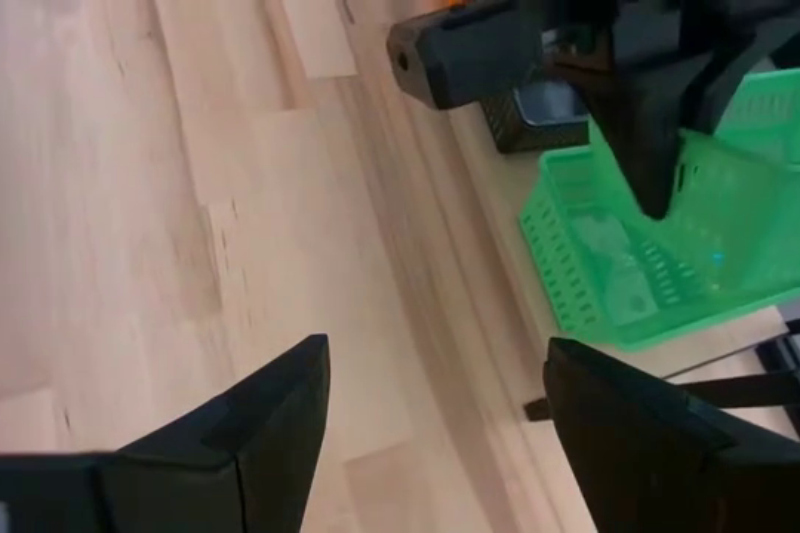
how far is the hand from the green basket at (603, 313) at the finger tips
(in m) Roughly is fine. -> 0.17
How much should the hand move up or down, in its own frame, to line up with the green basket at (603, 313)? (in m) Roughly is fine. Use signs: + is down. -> 0.05
